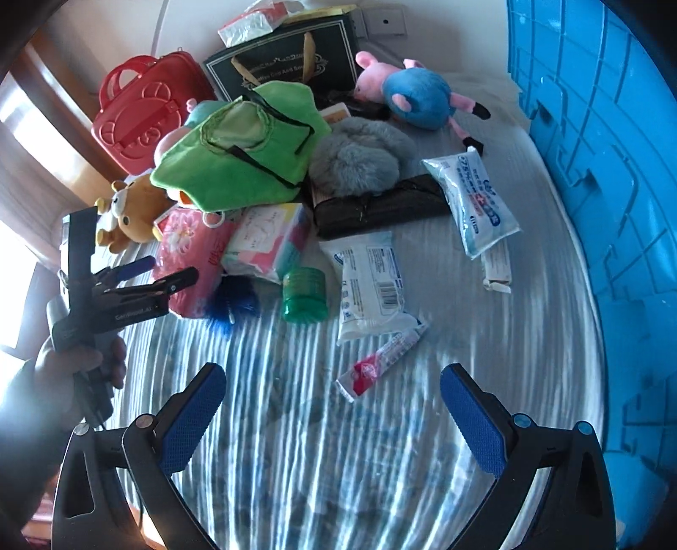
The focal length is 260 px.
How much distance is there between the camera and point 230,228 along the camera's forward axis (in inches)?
8.55

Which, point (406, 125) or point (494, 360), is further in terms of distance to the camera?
point (406, 125)

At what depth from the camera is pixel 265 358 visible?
0.674 ft

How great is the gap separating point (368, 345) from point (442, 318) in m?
0.065

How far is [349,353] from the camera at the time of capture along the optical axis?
0.641 feet

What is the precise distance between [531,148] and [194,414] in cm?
43.4

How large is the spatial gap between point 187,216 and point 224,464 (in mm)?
221

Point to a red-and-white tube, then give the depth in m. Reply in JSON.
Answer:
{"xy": [380, 356], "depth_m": 0.185}

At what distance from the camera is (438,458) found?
159mm

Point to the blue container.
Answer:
(592,127)

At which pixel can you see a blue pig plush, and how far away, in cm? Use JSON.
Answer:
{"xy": [414, 97], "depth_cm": 22.9}

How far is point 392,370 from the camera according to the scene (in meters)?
0.186

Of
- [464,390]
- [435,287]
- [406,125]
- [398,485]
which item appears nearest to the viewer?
[464,390]

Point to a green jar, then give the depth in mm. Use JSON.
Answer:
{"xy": [304, 296], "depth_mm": 192}

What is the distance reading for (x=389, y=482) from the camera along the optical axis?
156 mm

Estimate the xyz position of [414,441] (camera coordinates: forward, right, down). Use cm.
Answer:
(16.5, 5.8, 11.5)

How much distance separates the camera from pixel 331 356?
19.7cm

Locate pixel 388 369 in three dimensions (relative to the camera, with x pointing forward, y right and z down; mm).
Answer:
(186, 39, 60)

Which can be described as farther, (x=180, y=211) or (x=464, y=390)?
(x=180, y=211)

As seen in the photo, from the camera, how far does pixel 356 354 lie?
194 millimetres

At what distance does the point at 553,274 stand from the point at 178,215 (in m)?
0.370
